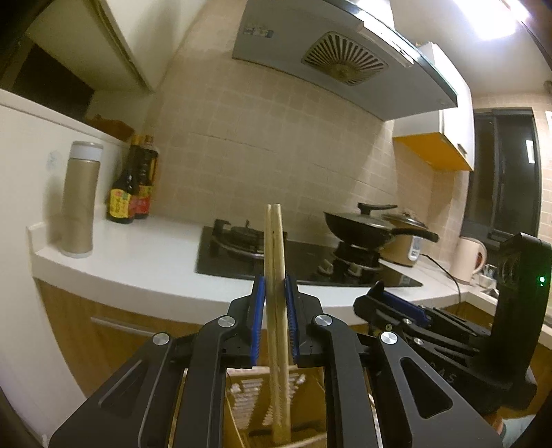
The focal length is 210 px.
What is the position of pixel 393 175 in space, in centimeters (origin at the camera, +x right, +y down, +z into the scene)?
(70.2, -31.7, 109.9)

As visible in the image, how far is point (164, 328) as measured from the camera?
11.57 inches

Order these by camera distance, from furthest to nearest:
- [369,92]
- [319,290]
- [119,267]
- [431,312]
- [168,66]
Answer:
[369,92]
[168,66]
[319,290]
[119,267]
[431,312]

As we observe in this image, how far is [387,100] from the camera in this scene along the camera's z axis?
799mm

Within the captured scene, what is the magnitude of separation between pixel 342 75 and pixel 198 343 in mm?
976

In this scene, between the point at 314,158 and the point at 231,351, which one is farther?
the point at 314,158

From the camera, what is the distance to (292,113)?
860 mm

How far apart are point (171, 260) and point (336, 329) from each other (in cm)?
40.2

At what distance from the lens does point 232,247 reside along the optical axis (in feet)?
1.839

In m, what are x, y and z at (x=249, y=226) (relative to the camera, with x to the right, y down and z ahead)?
(-0.113, -0.009, 0.906)

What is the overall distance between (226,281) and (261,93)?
0.812m

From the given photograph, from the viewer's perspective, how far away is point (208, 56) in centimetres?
68.8

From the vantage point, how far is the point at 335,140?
94.6cm

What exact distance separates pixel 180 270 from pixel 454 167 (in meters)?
1.625

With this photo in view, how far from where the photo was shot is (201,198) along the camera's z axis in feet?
2.705

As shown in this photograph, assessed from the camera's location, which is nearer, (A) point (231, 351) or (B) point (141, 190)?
(A) point (231, 351)

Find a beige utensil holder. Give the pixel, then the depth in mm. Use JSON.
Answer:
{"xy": [241, 393], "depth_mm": 145}

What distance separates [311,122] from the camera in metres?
0.893
